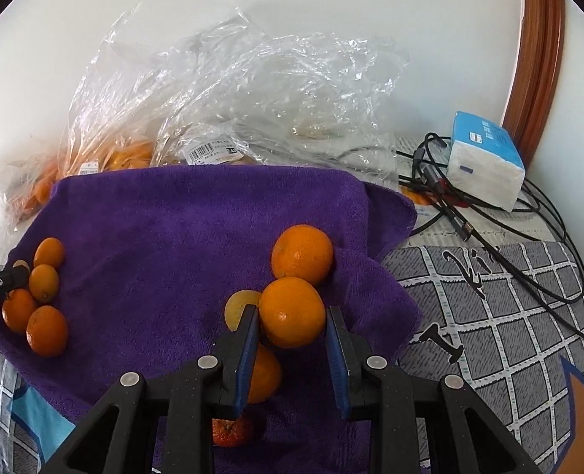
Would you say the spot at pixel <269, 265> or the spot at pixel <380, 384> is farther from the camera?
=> the spot at pixel <269, 265>
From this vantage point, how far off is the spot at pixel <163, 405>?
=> 6.1 cm
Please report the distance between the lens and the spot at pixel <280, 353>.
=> 13.3 cm
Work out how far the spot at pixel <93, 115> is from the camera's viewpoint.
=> 24.6 cm
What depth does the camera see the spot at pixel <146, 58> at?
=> 21.8 cm
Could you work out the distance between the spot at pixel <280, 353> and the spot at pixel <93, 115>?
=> 36.7 cm
